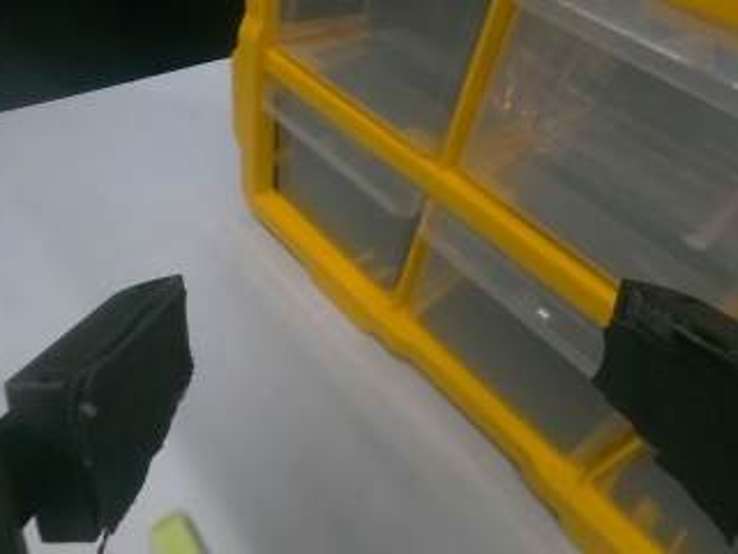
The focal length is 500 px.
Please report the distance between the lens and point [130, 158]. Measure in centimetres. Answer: 36.3 cm
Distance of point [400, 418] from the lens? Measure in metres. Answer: 0.263 m
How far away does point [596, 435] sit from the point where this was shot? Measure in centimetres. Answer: 21.4 cm
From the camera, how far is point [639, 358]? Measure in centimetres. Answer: 8.8 cm
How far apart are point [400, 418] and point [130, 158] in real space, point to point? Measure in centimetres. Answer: 27.2 cm
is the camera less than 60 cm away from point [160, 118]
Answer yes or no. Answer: yes
